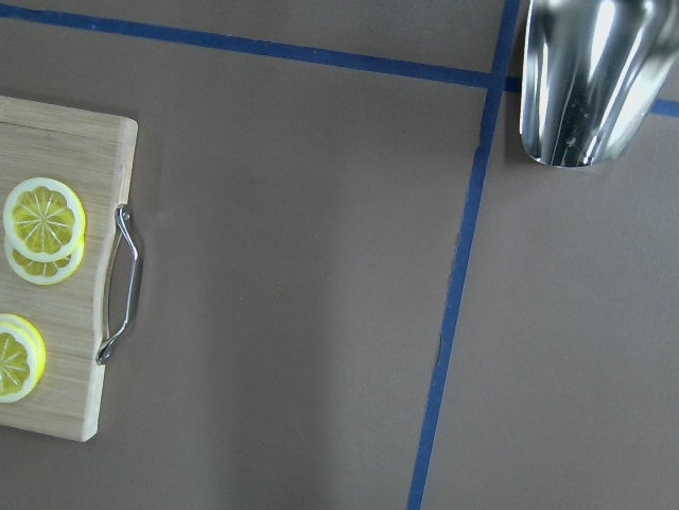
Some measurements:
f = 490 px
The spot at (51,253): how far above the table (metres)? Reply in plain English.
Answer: It's 0.022 metres up.
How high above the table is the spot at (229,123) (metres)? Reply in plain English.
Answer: It's 0.000 metres up.
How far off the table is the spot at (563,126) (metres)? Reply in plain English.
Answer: Its height is 0.017 metres.
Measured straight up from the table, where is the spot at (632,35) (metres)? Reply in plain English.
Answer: It's 0.028 metres up.
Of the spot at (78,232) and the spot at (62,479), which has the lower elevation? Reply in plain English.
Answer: The spot at (62,479) is lower.
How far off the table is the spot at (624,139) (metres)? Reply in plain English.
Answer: Its height is 0.015 metres.
